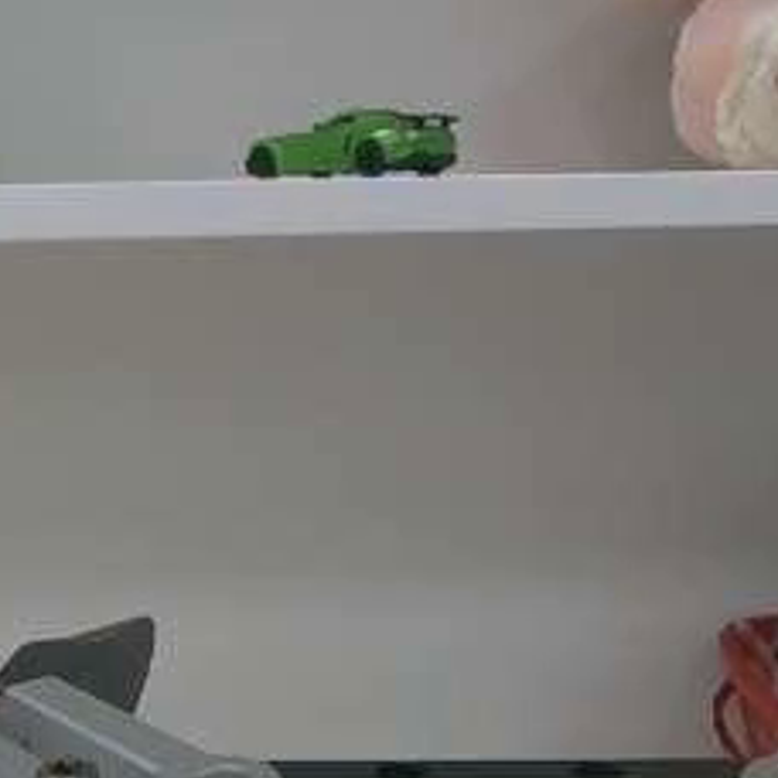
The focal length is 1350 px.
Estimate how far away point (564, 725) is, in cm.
71.5
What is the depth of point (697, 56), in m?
0.503
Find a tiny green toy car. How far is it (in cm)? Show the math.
Pixel: (370, 138)
Opposite edges: (257, 143), (455, 143)
Size in pixels = 455 - 257 = 198 px
True size ≈ 7.4 cm
Distance from the camera = focal length · true size / size in pixels = 1350 · 7.4 / 198 = 50.5 cm
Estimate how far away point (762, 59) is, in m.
0.464
